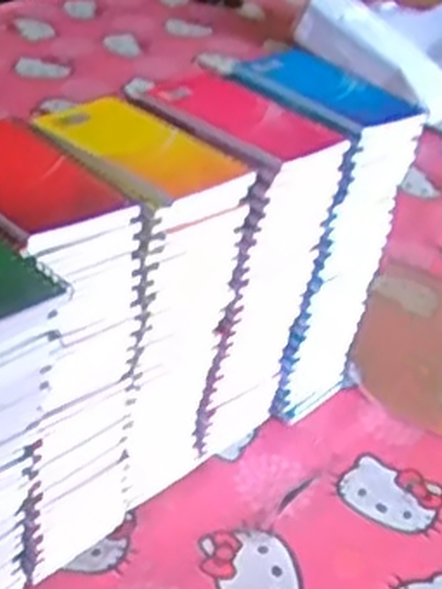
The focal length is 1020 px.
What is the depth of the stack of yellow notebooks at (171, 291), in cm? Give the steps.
Edges: (99, 97), (194, 466)
Physical span ~ 27.4 cm
Apparent span = sqrt((194 - 99)**2 + (466 - 97)**2) = 381 px
Distance = focal length * physical span / apparent span = 1020 * 27.4 / 381 = 73.4 cm
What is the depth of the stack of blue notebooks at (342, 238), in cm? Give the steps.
Edges: (290, 48), (335, 393)
Physical span ~ 28.0 cm
Apparent span = sqrt((335 - 290)**2 + (393 - 48)**2) = 348 px
Distance = focal length * physical span / apparent span = 1020 * 28.0 / 348 = 82.1 cm
